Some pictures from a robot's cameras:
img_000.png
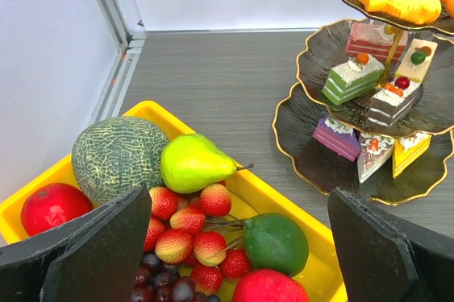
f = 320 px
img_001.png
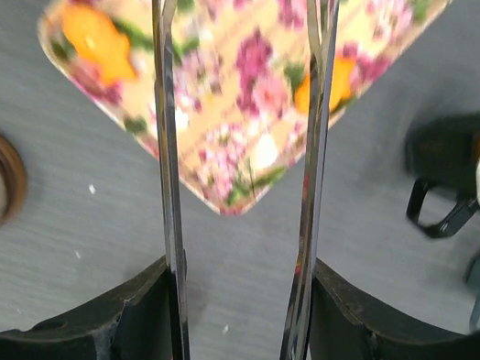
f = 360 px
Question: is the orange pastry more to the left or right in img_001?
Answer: Left.

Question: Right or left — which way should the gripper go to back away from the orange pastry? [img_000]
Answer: Left.

